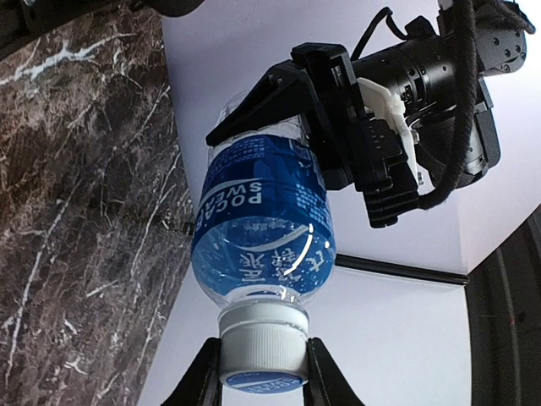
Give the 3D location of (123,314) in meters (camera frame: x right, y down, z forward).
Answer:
(-0.259, 0.206, 0.471)

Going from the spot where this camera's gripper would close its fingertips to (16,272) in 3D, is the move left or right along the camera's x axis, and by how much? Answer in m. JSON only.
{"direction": "left", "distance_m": 0.260}

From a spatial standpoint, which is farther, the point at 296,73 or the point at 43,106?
the point at 43,106

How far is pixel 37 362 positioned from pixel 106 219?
229 millimetres

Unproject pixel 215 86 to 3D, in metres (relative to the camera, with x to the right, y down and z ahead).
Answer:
(-0.093, -0.228, 0.530)

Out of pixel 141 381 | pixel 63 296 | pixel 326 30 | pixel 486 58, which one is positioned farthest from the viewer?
pixel 141 381

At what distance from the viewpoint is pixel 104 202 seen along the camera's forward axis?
1.235 feet

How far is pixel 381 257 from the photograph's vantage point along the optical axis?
848 millimetres

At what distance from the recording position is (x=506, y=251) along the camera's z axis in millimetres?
2134

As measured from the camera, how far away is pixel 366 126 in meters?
0.13

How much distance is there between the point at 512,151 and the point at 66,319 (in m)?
0.86

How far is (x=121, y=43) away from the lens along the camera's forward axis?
320 mm

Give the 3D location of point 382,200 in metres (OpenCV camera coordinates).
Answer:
(0.048, -0.001, 0.110)

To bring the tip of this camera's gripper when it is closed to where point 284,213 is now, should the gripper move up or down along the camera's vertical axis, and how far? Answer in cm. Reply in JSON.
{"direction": "up", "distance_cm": 4.8}

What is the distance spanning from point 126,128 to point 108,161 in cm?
6.0

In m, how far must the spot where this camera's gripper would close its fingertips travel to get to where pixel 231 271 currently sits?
0.03

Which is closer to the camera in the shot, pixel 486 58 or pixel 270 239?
pixel 270 239

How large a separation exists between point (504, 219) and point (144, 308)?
93.0 cm

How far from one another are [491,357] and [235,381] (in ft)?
10.28

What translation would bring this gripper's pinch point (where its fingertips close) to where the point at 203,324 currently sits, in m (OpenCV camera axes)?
(-0.163, 0.279, 0.645)

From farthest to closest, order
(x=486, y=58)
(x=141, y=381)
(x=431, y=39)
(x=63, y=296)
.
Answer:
(x=141, y=381), (x=63, y=296), (x=431, y=39), (x=486, y=58)

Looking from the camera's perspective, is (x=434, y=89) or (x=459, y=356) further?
(x=459, y=356)

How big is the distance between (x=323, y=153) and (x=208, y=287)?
0.12 meters

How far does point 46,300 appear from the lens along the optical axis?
0.27 meters

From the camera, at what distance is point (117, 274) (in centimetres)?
44.0

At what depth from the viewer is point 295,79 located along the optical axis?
0.15m

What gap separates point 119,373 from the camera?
464 millimetres
